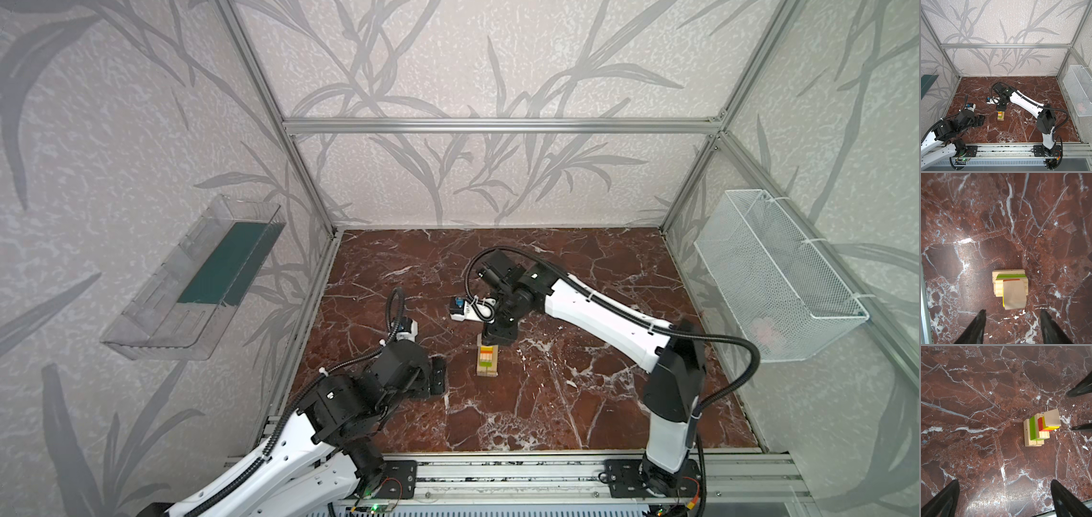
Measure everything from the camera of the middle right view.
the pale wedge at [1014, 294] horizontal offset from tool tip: 0.005 meters to the right
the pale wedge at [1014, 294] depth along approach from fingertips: 0.035 meters
